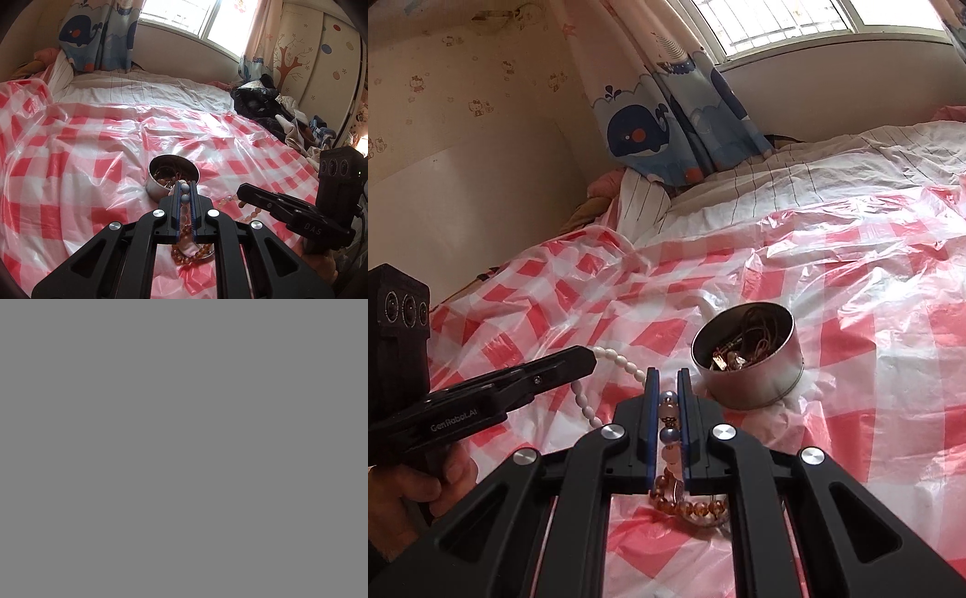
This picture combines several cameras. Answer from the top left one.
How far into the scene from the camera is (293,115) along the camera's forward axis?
718 millimetres

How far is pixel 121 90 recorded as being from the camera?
0.616 metres

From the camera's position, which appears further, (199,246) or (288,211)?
(199,246)

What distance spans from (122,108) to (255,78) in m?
1.176

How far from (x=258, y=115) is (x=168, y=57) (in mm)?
779

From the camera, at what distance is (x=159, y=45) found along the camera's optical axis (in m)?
0.843

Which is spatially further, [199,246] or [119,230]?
[199,246]

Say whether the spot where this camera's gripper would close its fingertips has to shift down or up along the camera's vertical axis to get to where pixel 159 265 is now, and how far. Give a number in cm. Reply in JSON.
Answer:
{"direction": "down", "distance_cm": 12.5}

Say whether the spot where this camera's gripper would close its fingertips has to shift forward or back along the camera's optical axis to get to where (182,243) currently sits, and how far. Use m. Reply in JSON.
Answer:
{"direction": "forward", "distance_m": 0.062}

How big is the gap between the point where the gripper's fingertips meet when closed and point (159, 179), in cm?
15.3

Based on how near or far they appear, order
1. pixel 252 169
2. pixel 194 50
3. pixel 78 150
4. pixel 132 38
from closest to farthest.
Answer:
pixel 78 150 → pixel 252 169 → pixel 132 38 → pixel 194 50

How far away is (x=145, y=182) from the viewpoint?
0.856ft

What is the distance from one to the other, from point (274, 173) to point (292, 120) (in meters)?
0.575

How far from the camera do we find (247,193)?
0.137 metres

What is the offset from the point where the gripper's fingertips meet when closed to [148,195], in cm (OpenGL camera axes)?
(-6.2, -4.7, -11.0)

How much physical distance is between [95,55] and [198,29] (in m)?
1.012

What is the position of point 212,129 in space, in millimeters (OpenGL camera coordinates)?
(115, 77, -537)

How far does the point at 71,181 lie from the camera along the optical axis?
0.548 feet

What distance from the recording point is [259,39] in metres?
0.881

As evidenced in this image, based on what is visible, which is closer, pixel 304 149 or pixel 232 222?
pixel 232 222

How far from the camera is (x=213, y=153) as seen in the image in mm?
401

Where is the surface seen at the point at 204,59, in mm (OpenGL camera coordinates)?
(197, 805, -1066)

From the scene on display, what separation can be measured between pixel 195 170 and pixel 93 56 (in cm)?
83.5

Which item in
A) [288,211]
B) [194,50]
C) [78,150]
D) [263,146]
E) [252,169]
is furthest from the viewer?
[194,50]

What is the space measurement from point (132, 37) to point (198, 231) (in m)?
0.975

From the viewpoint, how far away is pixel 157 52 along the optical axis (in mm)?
868

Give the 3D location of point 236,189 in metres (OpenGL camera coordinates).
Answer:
(0.126, -0.093, -0.306)
